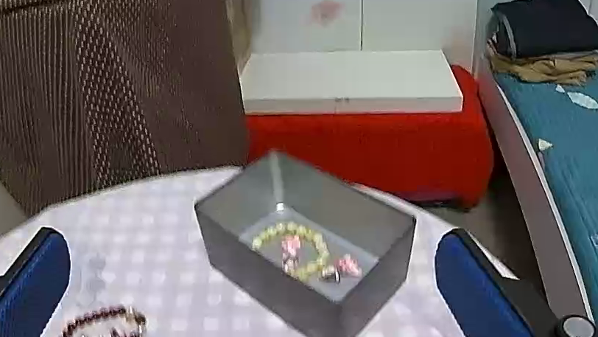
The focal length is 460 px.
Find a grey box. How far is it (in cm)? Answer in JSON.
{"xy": [278, 189], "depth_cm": 41.1}
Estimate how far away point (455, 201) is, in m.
1.309
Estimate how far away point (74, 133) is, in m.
0.797
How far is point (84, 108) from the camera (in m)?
0.750
